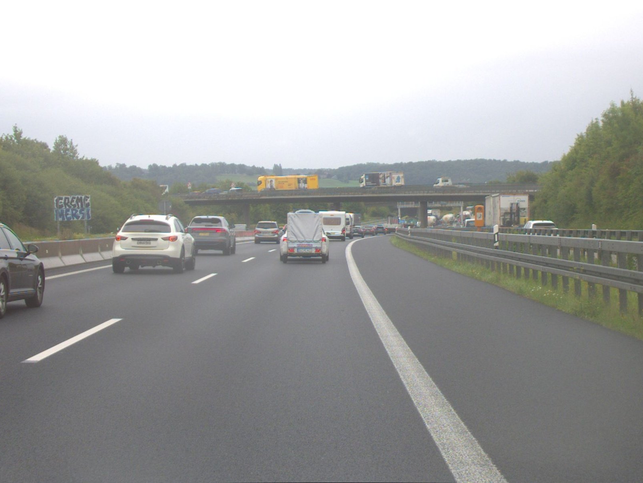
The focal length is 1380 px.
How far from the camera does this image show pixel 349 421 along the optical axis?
10.3 metres

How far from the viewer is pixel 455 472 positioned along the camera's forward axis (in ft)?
27.4

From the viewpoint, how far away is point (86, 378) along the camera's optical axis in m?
13.2

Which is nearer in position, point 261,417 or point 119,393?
point 261,417

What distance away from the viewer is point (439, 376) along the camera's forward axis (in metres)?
13.3

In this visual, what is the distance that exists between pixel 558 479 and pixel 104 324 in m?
12.1

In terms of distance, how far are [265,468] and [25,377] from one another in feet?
16.8

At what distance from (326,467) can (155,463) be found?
106cm

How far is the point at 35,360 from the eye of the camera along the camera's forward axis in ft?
47.5

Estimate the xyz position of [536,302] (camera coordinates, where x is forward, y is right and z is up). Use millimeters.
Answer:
(25503, 3986, -1113)

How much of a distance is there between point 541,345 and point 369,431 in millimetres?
6976

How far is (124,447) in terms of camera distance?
9290 millimetres

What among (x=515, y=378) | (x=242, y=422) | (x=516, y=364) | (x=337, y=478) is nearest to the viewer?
(x=337, y=478)

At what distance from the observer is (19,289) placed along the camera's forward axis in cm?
2075

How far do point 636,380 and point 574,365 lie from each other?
53.5 inches

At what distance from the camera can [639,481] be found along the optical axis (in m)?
8.12

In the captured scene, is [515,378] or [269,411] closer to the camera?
[269,411]

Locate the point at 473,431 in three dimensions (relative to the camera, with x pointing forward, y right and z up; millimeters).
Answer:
(9926, 1096, -1356)

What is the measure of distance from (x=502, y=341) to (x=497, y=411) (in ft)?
21.1

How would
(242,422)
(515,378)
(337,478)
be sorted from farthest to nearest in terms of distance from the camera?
(515,378)
(242,422)
(337,478)

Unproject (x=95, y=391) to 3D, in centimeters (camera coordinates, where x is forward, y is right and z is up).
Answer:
(1213, -199, -130)

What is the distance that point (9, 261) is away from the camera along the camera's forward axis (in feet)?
66.3

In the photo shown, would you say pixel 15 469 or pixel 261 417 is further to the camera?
pixel 261 417
